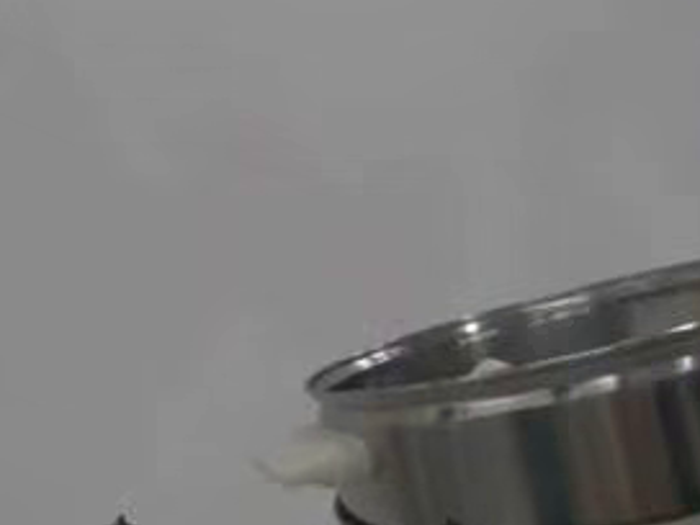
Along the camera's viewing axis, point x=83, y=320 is 68.0 cm out.
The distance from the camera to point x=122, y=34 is 71.2 cm.
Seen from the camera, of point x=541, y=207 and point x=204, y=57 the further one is point x=541, y=207.
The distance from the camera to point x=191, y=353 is 71.1 cm.
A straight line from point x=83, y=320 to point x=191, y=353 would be 9.5 cm long.
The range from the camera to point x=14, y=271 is 66.2 cm.
